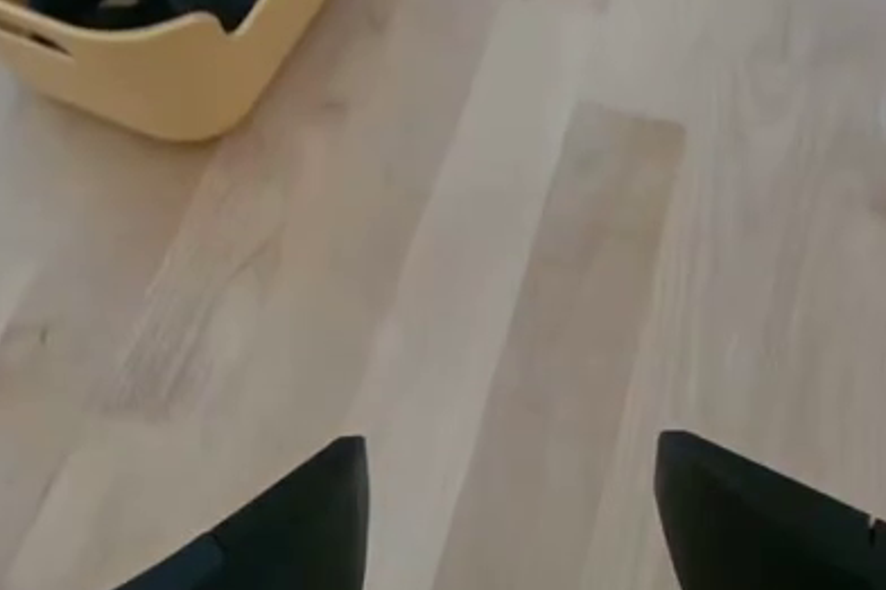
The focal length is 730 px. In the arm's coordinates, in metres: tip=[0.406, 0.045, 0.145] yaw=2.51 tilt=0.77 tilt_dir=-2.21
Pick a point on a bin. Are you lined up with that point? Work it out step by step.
Bin: pixel (175, 75)
Spot straight below the gripper: (469, 564)
Offset right in the picture: about -0.103 m
Offset up in the picture: about 0.160 m
Picture right, in the arm's axes = (cos(yaw), sin(yaw)) = (cos(2.51), sin(2.51)) = (-0.807, 0.590)
Picture up, in the arm's axes = (-sin(yaw), cos(yaw)) = (-0.590, -0.807)
Move = offset right * picture right + offset up * picture up = -0.103 * (-0.807, 0.590) + 0.160 * (-0.590, -0.807) = (-0.011, -0.190) m
New position = tip + move = (0.406, 0.045) + (-0.011, -0.190) = (0.395, -0.145) m
Distance to move = sqrt((-0.011)^2 + (-0.190)^2) = 0.190 m
Lined up (within 0.02 m)? 0.190 >= 0.02, so no
